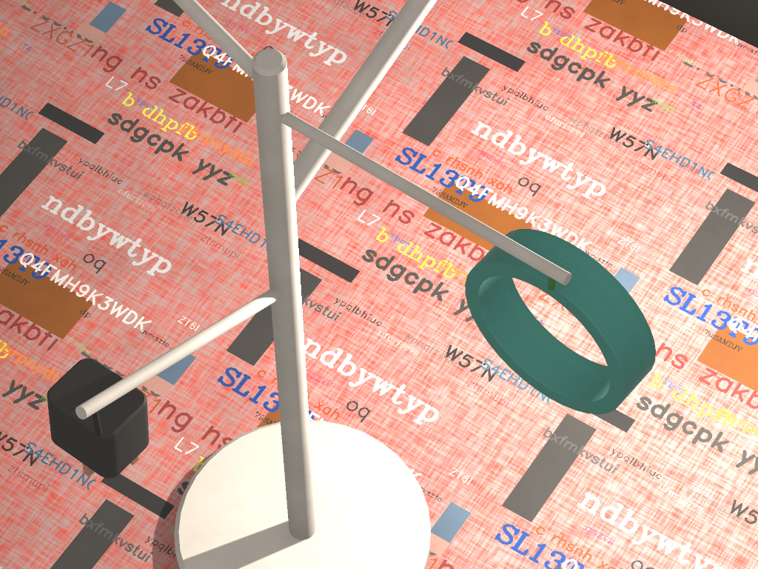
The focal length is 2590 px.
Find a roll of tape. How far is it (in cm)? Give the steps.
Position in the image: (540, 347)
Endpoints: (486, 253), (634, 387)
Apparent size = sqrt((634 - 486)^2 + (387 - 253)^2) = 200 px
Real size ≈ 9.0 cm
Distance = focal length * real size / apparent size = 2590 * 9.0 / 200 = 116.5 cm
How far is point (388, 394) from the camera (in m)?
1.608
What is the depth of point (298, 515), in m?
1.511
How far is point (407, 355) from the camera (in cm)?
162.4
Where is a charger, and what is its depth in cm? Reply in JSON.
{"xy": [113, 418], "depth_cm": 124.0}
